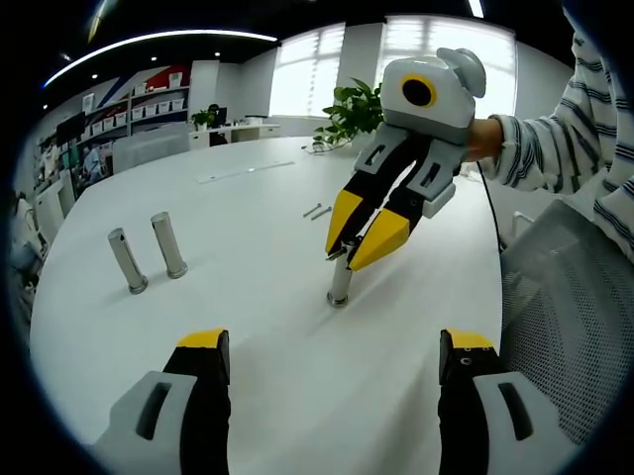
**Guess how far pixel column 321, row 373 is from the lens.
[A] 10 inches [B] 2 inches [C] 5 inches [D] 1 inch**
[C]

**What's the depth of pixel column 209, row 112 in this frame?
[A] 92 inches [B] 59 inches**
[A]

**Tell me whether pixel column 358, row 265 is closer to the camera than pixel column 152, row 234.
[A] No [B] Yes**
[B]

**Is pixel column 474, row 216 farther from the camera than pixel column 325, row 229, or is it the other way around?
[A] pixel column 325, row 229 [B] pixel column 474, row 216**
[B]

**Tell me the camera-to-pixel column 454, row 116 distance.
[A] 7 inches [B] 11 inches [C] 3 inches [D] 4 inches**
[D]

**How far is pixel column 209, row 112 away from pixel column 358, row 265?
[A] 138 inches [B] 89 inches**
[A]

